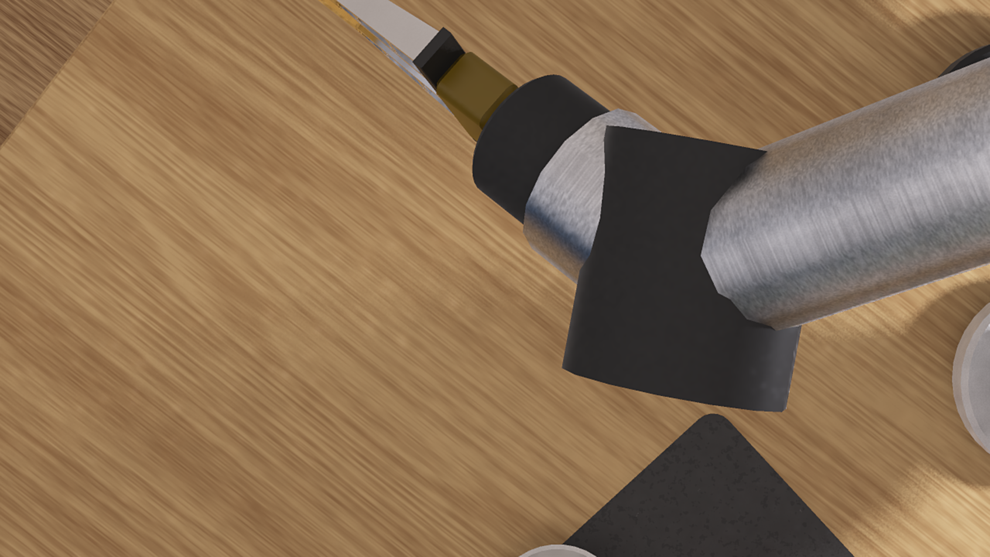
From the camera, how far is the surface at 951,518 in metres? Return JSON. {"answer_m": 1.43}
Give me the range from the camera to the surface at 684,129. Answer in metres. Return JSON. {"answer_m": 1.42}
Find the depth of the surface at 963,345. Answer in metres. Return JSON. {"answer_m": 1.41}
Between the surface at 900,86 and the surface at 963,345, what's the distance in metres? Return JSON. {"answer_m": 0.17}
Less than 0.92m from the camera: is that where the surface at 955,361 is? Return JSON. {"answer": false}
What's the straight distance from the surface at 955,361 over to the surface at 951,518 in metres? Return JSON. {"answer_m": 0.11}
